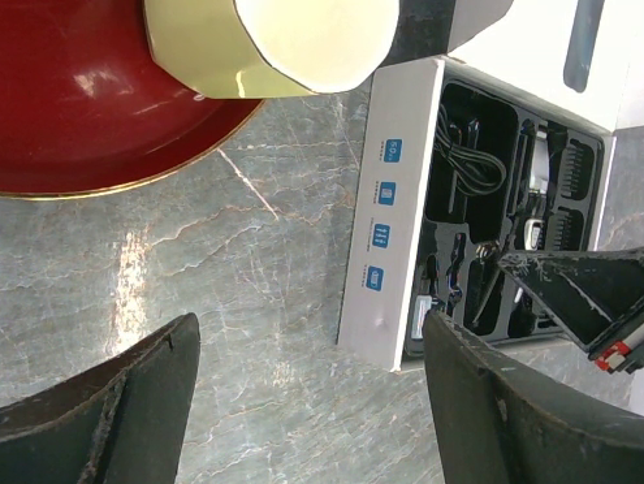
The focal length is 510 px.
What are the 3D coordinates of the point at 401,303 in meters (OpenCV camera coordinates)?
(0.052, 0.041, 0.335)

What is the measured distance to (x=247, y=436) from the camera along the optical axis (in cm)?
34.5

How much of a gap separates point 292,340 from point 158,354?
255mm

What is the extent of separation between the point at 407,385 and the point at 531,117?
24.7 cm

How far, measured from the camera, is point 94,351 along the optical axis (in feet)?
0.897

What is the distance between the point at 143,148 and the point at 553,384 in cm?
23.4

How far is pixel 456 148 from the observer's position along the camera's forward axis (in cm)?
38.9

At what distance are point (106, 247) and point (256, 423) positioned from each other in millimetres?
162

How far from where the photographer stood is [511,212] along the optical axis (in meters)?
0.420

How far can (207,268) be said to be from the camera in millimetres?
309

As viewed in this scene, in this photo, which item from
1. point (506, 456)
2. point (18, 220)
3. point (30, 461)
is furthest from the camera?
point (18, 220)

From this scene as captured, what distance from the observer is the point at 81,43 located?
0.244 meters

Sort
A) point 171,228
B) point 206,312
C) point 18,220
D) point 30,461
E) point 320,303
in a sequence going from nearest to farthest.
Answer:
point 30,461 < point 18,220 < point 171,228 < point 206,312 < point 320,303

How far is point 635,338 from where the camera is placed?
0.289 m

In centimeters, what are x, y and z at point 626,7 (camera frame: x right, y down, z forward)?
(26.7, -20.6, 45.2)

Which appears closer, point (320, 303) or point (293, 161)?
point (293, 161)

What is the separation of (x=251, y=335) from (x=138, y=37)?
188 mm

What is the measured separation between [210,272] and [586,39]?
0.359 meters

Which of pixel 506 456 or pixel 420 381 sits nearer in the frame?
pixel 506 456

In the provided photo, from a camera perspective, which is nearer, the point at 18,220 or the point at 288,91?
the point at 288,91

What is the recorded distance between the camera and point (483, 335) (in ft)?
1.381

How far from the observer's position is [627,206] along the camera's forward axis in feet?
2.237

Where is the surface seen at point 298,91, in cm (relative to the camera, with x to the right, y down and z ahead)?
(-0.9, -5.9, 20.2)
